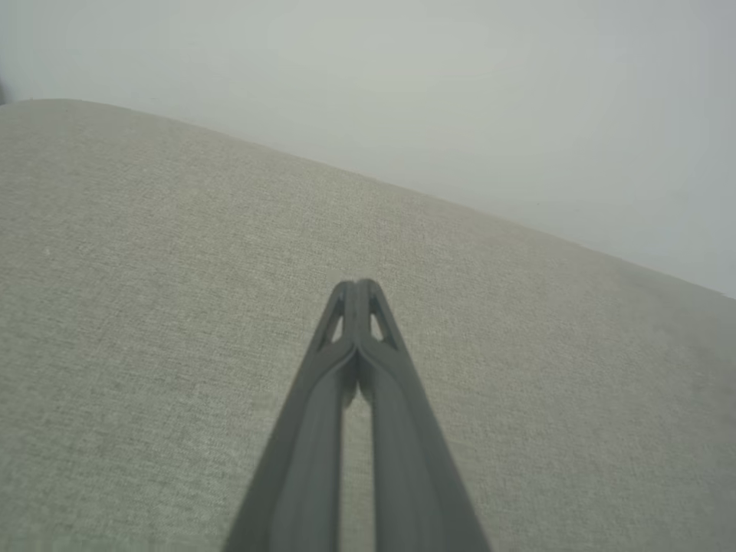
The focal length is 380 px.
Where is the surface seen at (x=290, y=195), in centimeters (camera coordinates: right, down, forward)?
(-7.3, -7.7, 35.4)

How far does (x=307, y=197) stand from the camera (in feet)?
1.183

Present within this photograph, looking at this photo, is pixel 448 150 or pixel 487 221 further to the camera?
pixel 448 150

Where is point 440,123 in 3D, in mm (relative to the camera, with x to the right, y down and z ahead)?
(116, -245, 588)

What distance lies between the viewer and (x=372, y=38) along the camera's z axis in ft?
1.715

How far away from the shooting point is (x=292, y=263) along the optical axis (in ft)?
0.913

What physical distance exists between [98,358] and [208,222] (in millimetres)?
129

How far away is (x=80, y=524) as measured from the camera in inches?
5.64

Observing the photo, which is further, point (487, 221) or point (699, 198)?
point (699, 198)

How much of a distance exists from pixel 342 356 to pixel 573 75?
2.062 feet

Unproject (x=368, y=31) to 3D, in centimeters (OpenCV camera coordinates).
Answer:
(0.0, -34.9, 51.7)

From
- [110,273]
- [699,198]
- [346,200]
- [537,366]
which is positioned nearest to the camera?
[110,273]

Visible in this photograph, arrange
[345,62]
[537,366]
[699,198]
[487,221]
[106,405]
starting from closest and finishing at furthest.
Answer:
1. [106,405]
2. [537,366]
3. [487,221]
4. [345,62]
5. [699,198]

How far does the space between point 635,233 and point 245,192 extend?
69.8 cm

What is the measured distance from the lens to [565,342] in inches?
11.81

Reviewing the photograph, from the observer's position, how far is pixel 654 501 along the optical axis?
8.65 inches

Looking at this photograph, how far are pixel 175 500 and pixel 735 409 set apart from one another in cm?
41.8

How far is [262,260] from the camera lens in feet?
0.893

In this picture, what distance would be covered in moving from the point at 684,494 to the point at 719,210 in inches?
25.28

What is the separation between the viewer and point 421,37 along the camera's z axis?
516mm

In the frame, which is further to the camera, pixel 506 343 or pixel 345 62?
pixel 345 62

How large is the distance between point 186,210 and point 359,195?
0.175 metres

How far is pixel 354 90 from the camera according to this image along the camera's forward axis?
570mm
